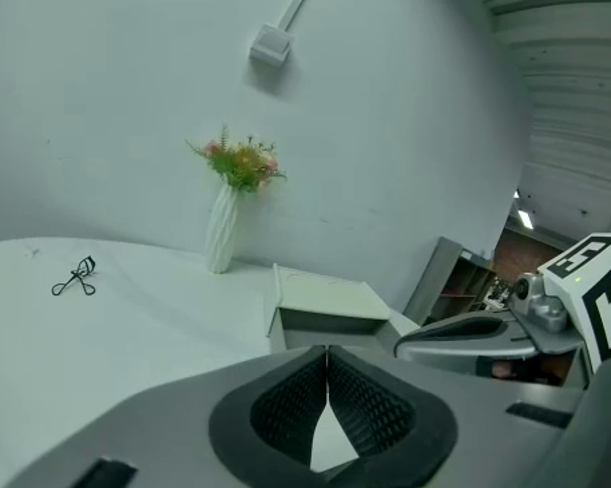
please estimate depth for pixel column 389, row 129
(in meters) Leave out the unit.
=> 0.609
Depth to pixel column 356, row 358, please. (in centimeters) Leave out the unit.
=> 9.4
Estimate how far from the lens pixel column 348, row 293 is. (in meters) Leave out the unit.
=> 0.444
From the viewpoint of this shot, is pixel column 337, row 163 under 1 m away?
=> yes
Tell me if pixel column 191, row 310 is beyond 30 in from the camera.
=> no
